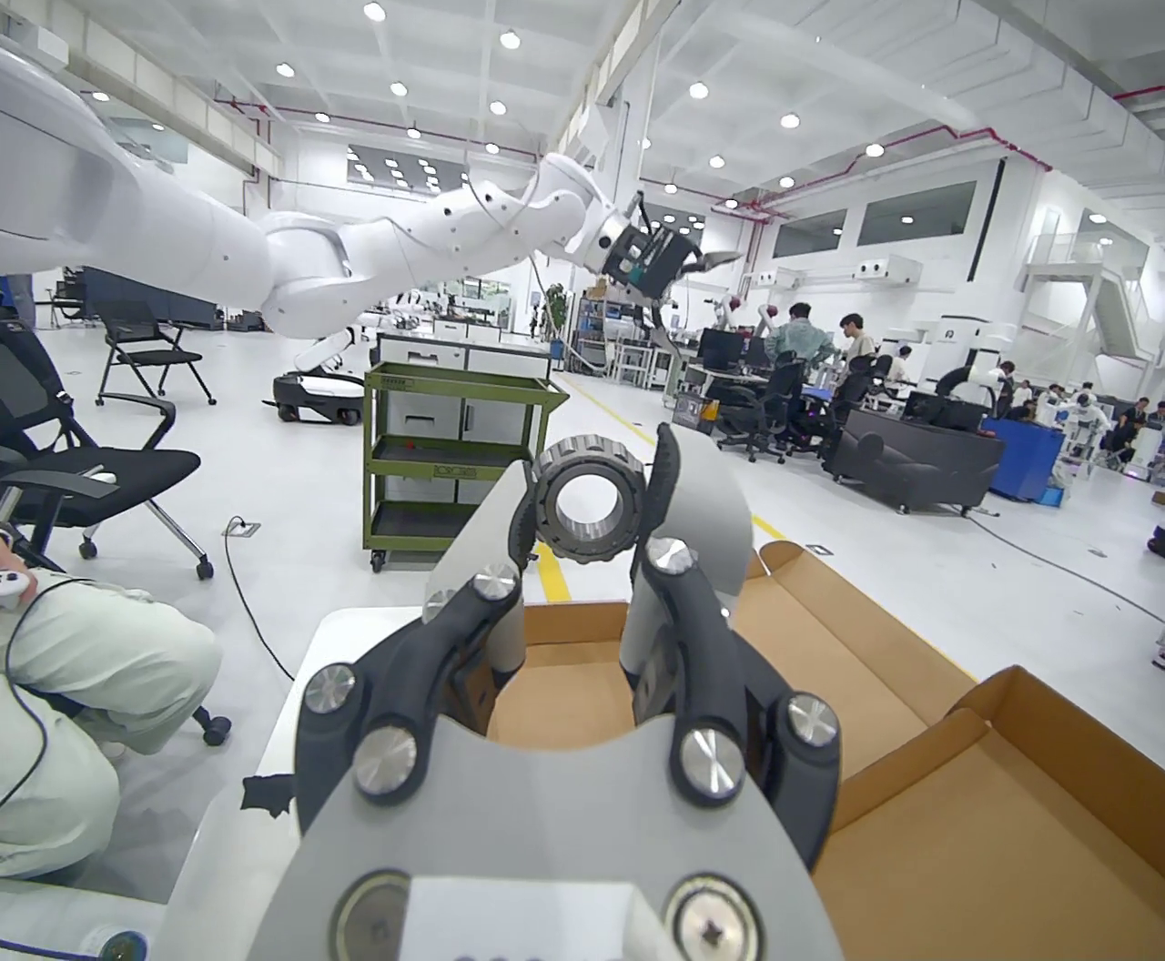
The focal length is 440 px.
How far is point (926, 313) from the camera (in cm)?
499.5
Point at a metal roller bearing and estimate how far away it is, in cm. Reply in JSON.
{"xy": [588, 455], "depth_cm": 12.6}
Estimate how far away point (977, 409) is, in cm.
273.8
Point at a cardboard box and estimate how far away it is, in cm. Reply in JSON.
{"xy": [997, 822], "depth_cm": 25.7}
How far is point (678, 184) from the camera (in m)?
6.33
